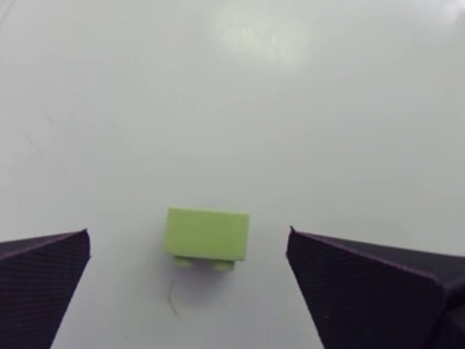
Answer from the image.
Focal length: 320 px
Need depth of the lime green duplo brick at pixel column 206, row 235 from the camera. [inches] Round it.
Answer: 5 in, roughly.
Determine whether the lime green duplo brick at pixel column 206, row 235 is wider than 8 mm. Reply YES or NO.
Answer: YES.
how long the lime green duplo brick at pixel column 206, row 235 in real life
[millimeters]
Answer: Roughly 32 mm at its longest.
